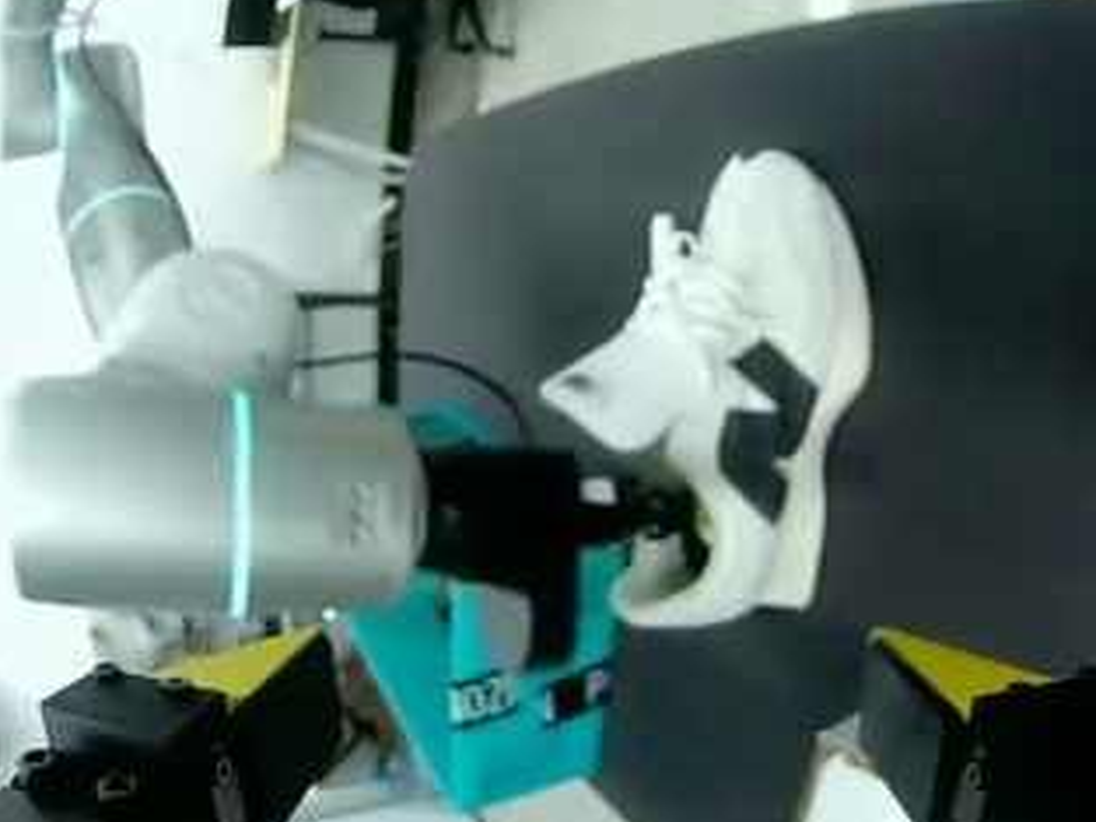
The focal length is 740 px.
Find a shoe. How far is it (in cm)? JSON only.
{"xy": [747, 344], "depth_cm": 40.6}
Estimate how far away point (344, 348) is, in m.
3.265
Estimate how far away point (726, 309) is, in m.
0.403
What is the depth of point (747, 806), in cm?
49.8
